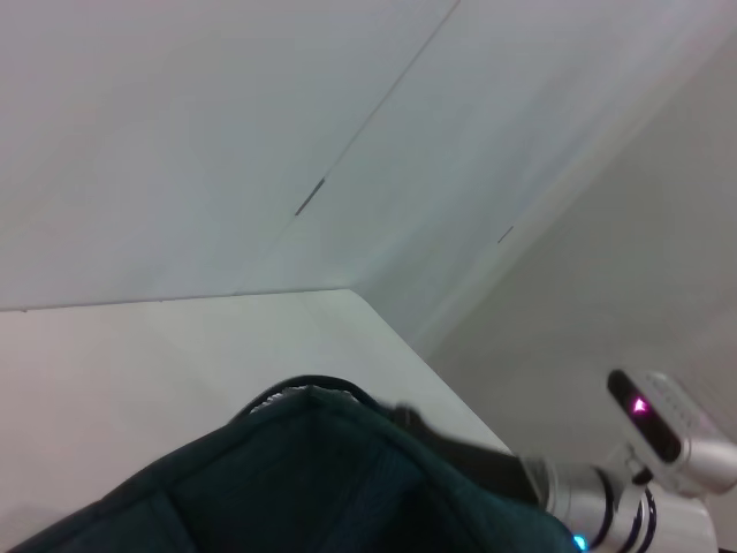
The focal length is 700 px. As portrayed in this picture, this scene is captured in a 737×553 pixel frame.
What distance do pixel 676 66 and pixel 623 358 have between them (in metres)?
0.623

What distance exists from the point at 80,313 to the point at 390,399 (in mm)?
341

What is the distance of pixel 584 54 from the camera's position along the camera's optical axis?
0.863 metres

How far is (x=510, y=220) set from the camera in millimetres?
1246

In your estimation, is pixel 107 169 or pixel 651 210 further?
pixel 651 210

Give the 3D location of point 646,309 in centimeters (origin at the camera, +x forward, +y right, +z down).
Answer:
(153.3, 61.9, 6.5)

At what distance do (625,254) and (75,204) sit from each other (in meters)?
1.354

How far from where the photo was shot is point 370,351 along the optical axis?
0.787 m

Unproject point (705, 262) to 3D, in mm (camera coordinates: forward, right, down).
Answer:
(1489, 723, -37)

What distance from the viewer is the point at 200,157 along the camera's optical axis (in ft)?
1.533

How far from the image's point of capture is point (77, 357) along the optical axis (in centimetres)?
45.6

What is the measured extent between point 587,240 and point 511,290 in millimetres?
203

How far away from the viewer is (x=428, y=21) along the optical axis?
54.9cm

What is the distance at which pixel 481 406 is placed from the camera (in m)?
1.674

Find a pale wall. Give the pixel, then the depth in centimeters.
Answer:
(344, 137), 58.7 centimeters

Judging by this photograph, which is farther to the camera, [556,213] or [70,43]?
[556,213]

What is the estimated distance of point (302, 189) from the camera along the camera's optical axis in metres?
0.600

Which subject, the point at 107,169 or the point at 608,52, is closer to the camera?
the point at 107,169
